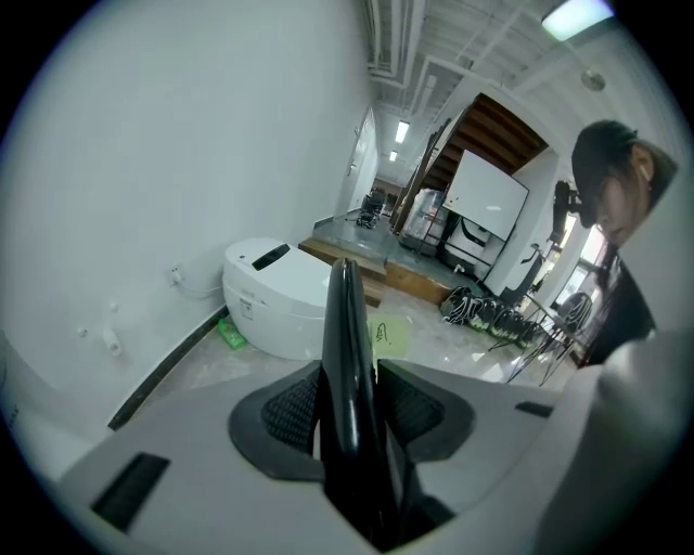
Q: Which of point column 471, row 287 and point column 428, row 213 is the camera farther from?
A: point column 428, row 213
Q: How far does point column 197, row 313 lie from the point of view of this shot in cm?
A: 69 centimeters
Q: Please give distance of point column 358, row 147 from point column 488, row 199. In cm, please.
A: 232 centimeters
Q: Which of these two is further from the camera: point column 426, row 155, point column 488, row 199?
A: point column 426, row 155
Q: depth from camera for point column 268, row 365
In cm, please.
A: 79 centimeters
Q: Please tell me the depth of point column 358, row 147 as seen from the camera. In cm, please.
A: 250 centimeters
